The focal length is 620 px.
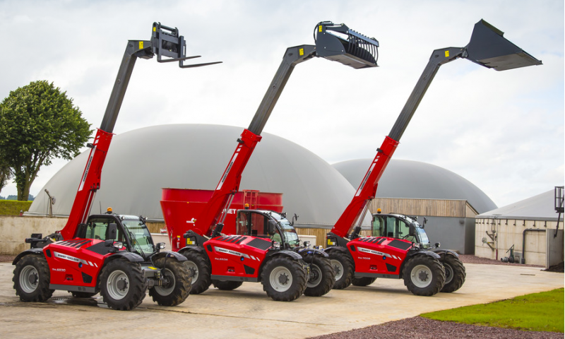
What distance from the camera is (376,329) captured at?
1166 centimetres

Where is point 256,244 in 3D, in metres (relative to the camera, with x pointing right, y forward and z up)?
(-0.73, 16.91, -2.04)

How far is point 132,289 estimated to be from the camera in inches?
506

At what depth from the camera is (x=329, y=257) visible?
1936 centimetres

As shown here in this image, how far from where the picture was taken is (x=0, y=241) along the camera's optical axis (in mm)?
27969

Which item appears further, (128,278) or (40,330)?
(128,278)

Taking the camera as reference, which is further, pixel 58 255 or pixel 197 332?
pixel 58 255

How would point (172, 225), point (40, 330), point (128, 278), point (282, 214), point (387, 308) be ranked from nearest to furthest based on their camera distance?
1. point (40, 330)
2. point (128, 278)
3. point (387, 308)
4. point (282, 214)
5. point (172, 225)

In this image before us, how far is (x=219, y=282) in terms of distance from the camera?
60.6 ft

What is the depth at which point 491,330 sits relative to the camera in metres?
11.8

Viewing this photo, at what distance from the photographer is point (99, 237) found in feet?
47.6

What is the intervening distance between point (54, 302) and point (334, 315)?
642 centimetres

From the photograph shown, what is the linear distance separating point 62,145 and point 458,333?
48.0 metres

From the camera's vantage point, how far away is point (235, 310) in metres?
14.1

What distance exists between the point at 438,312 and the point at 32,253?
9.47 m

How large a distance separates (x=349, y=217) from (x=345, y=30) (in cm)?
649

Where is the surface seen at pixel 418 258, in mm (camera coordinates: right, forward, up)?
(4037, 18297, -2632)

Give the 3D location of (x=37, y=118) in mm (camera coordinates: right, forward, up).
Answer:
(-20219, 50906, 4231)

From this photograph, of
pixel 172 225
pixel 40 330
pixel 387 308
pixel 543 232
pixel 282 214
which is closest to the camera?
pixel 40 330

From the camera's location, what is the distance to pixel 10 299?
14477 millimetres

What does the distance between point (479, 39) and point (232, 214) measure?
10240 millimetres

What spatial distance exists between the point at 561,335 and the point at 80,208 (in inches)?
431
